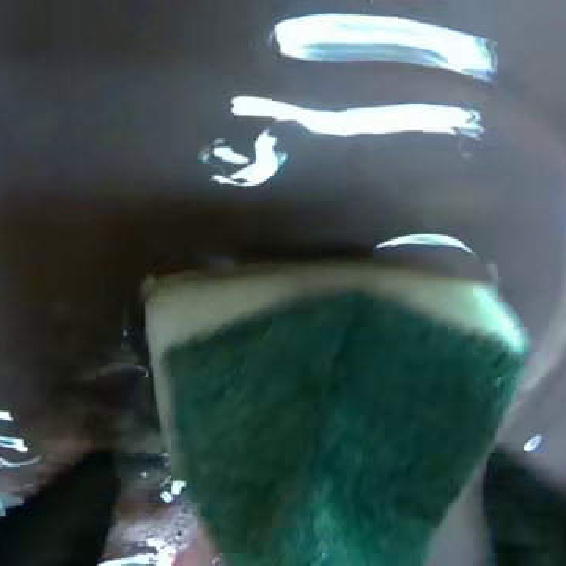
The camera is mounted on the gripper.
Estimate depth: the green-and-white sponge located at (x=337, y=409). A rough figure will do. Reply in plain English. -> It's 8 centimeters away.
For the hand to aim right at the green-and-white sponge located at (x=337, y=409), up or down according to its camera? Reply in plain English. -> Up from the camera's view.
